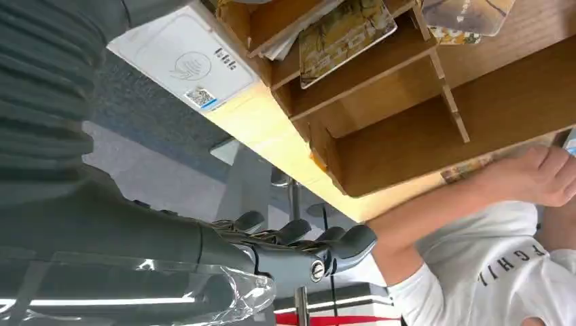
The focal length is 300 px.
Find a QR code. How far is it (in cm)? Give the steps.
Position in the image: (198, 95)
Edges: (192, 89), (210, 105)
Apparent span = sqrt((210 - 192)^2 + (105 - 89)^2) = 24 px
Real span ≈ 2.3 cm
Depth = focal length * real span / apparent span = 300 * 2.3 / 24 = 28.8 cm
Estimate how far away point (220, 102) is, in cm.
29.6
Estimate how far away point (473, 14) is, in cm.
19.1
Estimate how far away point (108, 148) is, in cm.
160.7
